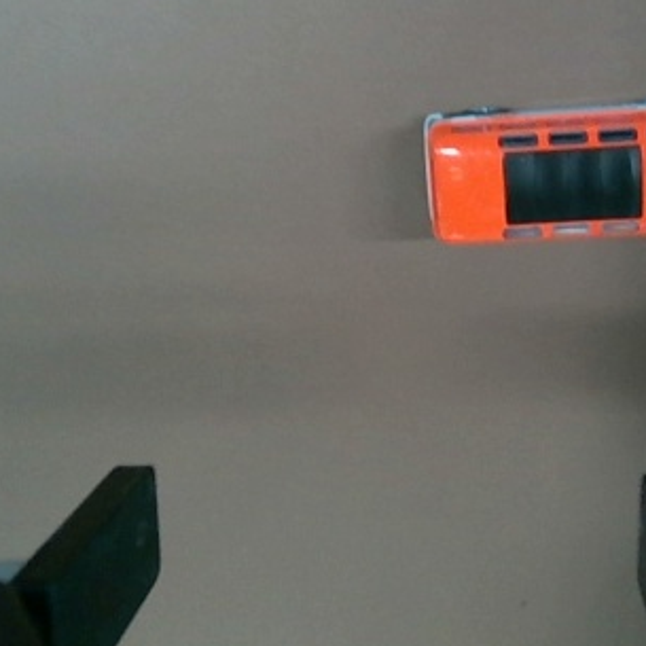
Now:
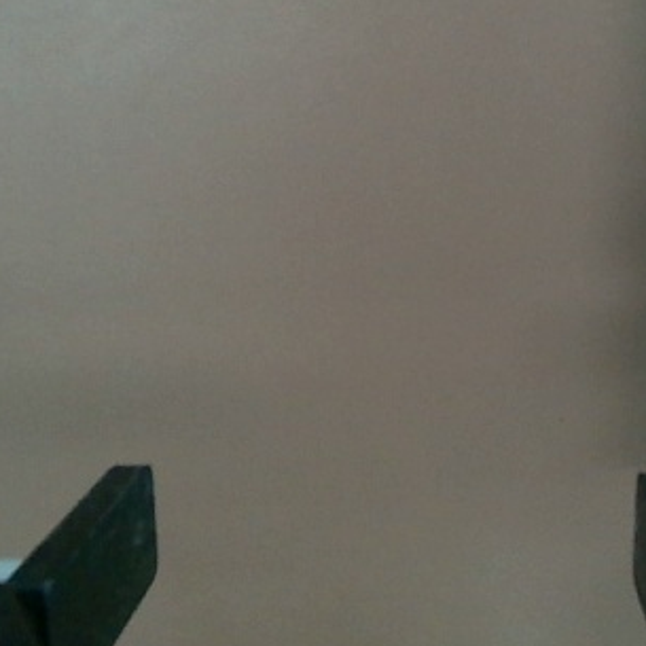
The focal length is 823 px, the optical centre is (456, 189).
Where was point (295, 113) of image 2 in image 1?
[158, 149]
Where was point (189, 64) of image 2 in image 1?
[6, 68]
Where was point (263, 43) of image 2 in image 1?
[114, 44]
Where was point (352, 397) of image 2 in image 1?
[230, 548]
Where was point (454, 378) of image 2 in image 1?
[374, 534]
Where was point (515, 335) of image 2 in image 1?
[464, 483]
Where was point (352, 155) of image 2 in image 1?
[239, 216]
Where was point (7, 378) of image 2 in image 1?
out of view
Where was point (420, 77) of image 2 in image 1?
[343, 109]
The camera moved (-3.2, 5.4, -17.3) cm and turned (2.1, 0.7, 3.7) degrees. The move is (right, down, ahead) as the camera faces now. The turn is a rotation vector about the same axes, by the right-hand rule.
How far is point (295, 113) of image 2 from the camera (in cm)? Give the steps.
Same point in image 1: (158, 149)
Lens distortion: small
With the camera's turn undone = (158, 149) rotated by (-2.1, -0.7, -3.7) degrees = (146, 199)
Parallax in x = 146 - 295 = -149 px
Pixels from centre = 146 - 456 = -310 px
Depth = (focal length * move right - pixels from centre * move ahead) / parallax = (823 * (-3.2) - (-310) * (-17.3)) / (-149) = (-2633.6 - 5363) / (-149) = -7996.6 / (-149) = 53.7 cm
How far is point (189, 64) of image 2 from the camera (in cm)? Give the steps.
Same point in image 1: (6, 68)
Lens distortion: small
With the camera's turn undone = (6, 68) rotated by (-2.1, -0.7, -3.7) degrees = (-11, 128)
Parallax in x = -11 - 189 = -200 px
Pixels from centre = -11 - 456 = -467 px
Depth = (focal length * move right - pixels from centre * move ahead) / parallax = (823 * (-3.2) - (-467) * (-17.3)) / (-200) = (-2633.6 - 8079.1) / (-200) = -10712.7 / (-200) = 53.6 cm
